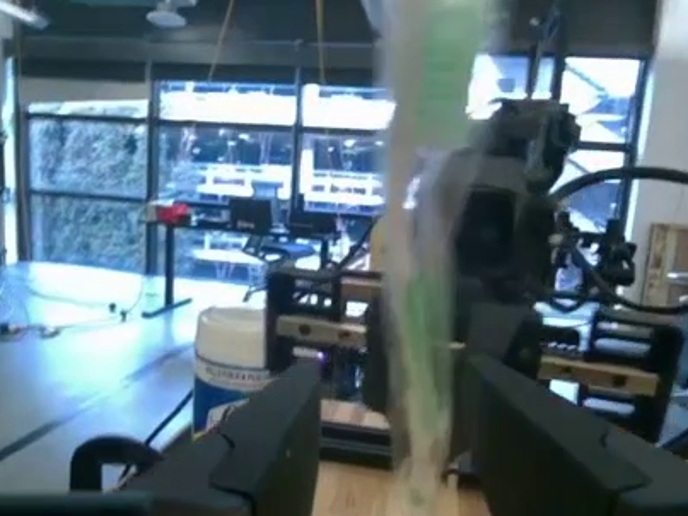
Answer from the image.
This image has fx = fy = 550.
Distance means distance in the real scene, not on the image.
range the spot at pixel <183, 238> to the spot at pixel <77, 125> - 4.6 feet.
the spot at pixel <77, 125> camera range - 16.3 feet.
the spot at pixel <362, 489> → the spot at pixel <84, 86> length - 17.1 feet.
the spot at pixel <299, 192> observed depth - 15.0 feet.
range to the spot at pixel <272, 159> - 15.2 feet.
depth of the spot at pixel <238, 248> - 15.6 feet.
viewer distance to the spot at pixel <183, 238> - 15.9 feet.
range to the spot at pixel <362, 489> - 2.0 feet.
